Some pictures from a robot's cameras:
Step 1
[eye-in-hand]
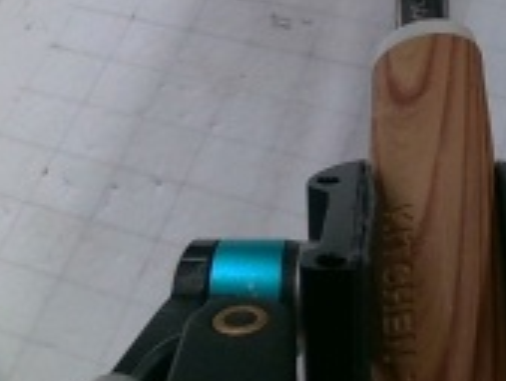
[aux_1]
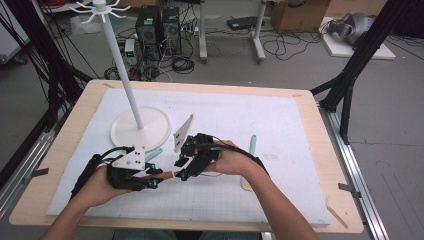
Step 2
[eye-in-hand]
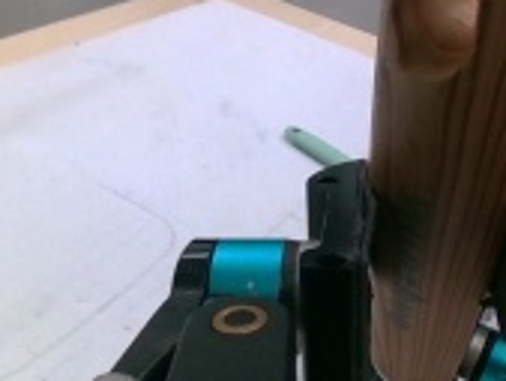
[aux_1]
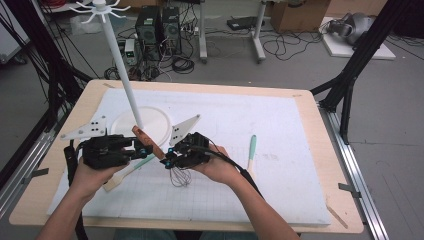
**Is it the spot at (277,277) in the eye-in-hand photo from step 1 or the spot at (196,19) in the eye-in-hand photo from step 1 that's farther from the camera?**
the spot at (196,19) in the eye-in-hand photo from step 1

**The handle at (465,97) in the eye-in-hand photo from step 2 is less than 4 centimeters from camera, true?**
no

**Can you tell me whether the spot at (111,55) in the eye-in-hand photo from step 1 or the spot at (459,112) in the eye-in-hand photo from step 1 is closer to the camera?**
the spot at (459,112) in the eye-in-hand photo from step 1

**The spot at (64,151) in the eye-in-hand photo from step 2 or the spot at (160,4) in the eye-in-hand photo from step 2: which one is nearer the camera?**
the spot at (64,151) in the eye-in-hand photo from step 2

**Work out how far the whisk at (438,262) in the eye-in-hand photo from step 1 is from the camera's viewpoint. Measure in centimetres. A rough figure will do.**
about 8 centimeters

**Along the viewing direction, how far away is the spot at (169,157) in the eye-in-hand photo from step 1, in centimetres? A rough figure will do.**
about 22 centimeters

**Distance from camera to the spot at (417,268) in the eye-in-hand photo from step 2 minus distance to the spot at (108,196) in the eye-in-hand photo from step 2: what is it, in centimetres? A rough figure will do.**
about -32 centimeters

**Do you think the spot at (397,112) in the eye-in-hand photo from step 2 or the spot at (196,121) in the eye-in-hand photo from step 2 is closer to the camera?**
the spot at (397,112) in the eye-in-hand photo from step 2

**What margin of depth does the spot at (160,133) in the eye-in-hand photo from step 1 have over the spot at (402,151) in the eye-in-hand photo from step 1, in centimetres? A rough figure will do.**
about 14 centimeters

